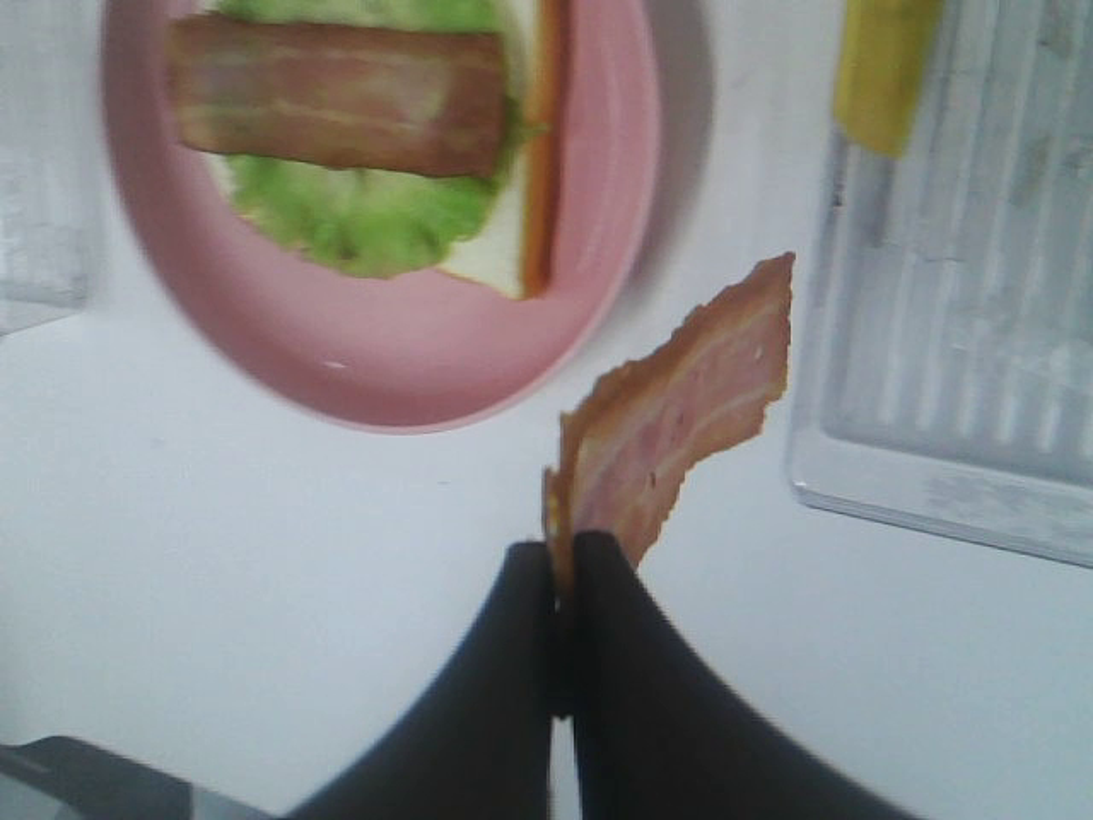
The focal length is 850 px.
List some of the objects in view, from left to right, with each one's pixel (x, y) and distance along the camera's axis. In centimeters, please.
- clear plastic tray: [48, 122]; 35.6 cm
- green lettuce leaf: [364, 222]; 28.7 cm
- pink plate: [429, 349]; 31.7 cm
- white bread slice: [511, 255]; 27.8 cm
- yellow object: [887, 46]; 21.7 cm
- clear plastic tray: [945, 380]; 27.0 cm

